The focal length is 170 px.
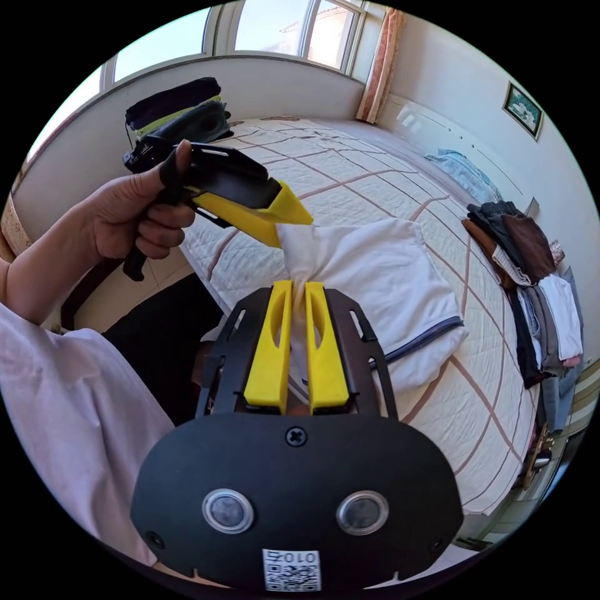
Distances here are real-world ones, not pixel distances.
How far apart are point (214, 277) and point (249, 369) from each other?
0.27 m

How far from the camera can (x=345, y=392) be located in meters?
0.06

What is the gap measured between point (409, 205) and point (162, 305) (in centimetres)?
69.9

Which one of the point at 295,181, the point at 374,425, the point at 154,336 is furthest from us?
the point at 295,181

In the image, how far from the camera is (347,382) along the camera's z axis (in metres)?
0.07

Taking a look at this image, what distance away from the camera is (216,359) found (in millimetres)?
72

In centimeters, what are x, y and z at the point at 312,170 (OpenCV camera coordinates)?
(3.2, -37.4, 39.9)

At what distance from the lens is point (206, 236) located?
0.29 m

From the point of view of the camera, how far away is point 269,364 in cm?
7.1

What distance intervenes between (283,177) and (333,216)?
0.18 metres

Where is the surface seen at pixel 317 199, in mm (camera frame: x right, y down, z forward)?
(37, -225, 329)

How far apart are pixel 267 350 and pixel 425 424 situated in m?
0.25

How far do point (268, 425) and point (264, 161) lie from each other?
583 mm

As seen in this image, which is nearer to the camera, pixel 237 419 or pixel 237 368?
pixel 237 419

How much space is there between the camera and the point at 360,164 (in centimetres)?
48.7

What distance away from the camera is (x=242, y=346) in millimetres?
77

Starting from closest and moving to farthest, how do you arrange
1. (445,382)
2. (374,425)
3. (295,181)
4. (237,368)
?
1. (374,425)
2. (237,368)
3. (445,382)
4. (295,181)

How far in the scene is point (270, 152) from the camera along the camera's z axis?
0.44m

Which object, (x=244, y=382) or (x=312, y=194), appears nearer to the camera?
(x=244, y=382)

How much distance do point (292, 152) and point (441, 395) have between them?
2.422 feet

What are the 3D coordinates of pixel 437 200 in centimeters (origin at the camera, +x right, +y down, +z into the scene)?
(54.7, -41.9, 49.4)

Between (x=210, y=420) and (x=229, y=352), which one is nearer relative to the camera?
(x=210, y=420)

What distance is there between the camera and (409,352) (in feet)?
0.60
